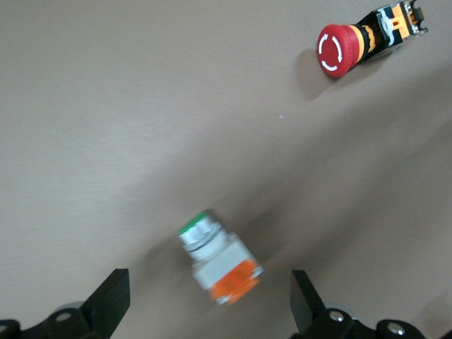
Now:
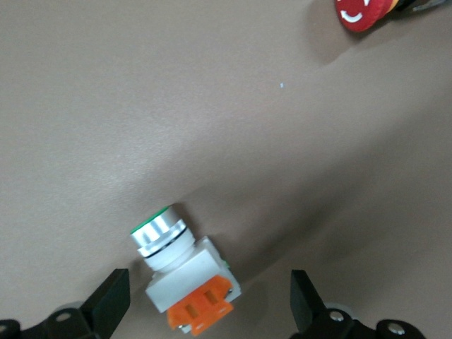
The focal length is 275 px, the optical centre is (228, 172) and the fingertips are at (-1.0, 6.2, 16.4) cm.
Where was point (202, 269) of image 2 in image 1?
[235, 256]
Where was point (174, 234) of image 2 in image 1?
[212, 232]
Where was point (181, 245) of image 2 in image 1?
[219, 240]
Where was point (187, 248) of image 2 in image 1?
[222, 242]
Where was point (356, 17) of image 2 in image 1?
[334, 67]
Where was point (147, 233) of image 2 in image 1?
[193, 233]
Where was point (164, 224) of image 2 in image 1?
[205, 226]
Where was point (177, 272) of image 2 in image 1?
[216, 260]
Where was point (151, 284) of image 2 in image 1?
[196, 270]
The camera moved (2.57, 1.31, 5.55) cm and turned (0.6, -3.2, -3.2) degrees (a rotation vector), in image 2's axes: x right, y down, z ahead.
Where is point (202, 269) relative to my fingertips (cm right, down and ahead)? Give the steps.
In image 1: (235, 256)
Lens distortion: small
Corrected for the turn = (235, 256) rotated by (-0.6, 3.2, 3.2) degrees = (246, 260)
Disparity in x = 246 - 202 = 44 px
Pixels from centre = 246 - 228 = 18 px
Depth = (focal length * move right - pixels from centre * move ahead) / disparity = (275 * 2.57 - 18 * 5.55) / 44 = (706.75 - 99.9) / 44 = 606.85 / 44 = 13.8 cm
Right of the camera = (x - centre x) * depth / focal length = (202 - 228) * 13.8 / 275 = -1.3 cm
Down from the camera = (y - centre y) * depth / focal length = (269 - 172) * 13.8 / 275 = 4.9 cm
From the fingertips = (right, down, depth) - fingertips = (-1.3, 4.9, 13.8) - (-1.0, 6.2, 16.4) = (-0.3, -1.3, -2.6) cm
Would the fingertips close on that exact spot? maybe
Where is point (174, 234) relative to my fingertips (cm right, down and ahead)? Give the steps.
In image 1: (212, 232)
Lens distortion: small
Corrected for the turn = (212, 232) rotated by (-0.6, 3.2, 3.2) degrees = (224, 234)
Disparity in x = 224 - 174 = 50 px
Pixels from centre = 224 - 228 = -4 px
Depth = (focal length * move right - pixels from centre * move ahead) / disparity = (275 * 2.57 - (-4) * 5.55) / 50 = (706.75 - (-22.2)) / 50 = 728.95 / 50 = 14.6 cm
Right of the camera = (x - centre x) * depth / focal length = (174 - 228) * 14.6 / 275 = -2.9 cm
Down from the camera = (y - centre y) * depth / focal length = (234 - 172) * 14.6 / 275 = 3.3 cm
From the fingertips = (right, down, depth) - fingertips = (-2.9, 3.3, 14.6) - (-1.0, 6.2, 16.4) = (-1.9, -2.9, -1.8) cm
Would the fingertips close on that exact spot? no
